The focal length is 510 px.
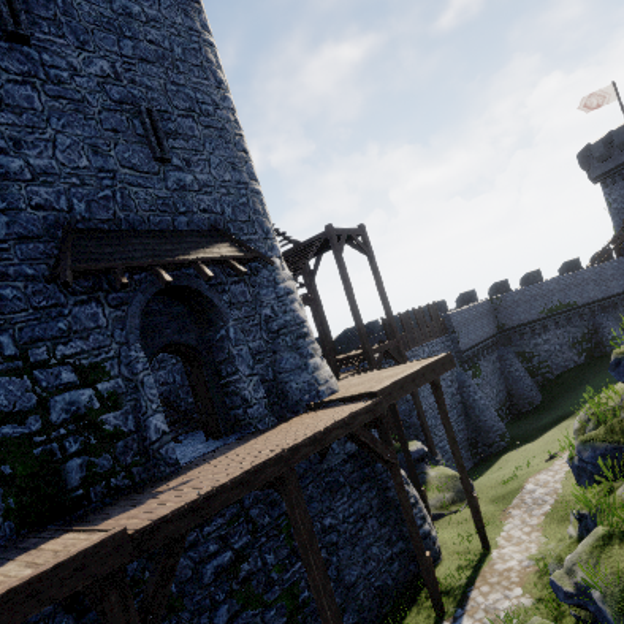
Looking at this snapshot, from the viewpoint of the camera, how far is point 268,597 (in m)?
10.8

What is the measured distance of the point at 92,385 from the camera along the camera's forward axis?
1000cm

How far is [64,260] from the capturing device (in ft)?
31.8

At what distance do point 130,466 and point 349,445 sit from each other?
6703mm

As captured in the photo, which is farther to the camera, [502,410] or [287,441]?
[502,410]

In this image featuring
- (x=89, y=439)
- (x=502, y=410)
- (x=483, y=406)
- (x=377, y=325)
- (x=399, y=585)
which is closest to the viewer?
(x=89, y=439)

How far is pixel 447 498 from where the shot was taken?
2102 cm

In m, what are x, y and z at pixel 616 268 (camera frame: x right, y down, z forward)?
(23.23, -3.12, 41.61)

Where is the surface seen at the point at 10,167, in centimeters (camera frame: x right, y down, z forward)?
(-616, -291, 1002)

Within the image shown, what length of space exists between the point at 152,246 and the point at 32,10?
234 inches

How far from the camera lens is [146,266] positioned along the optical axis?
1142 cm

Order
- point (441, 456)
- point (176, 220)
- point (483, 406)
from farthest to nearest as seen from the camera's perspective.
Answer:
point (483, 406), point (441, 456), point (176, 220)

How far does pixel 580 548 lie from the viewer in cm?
919

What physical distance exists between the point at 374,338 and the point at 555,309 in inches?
641

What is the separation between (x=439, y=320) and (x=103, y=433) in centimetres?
2616

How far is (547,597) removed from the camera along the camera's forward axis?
38.8 ft

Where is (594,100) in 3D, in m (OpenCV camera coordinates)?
(23.56, -17.59, 46.49)

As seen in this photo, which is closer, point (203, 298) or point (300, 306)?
point (203, 298)

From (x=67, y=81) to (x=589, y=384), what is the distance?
3526cm

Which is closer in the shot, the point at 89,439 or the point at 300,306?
the point at 89,439

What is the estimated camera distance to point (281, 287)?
15397mm

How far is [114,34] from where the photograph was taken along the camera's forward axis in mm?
13358

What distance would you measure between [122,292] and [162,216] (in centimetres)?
257
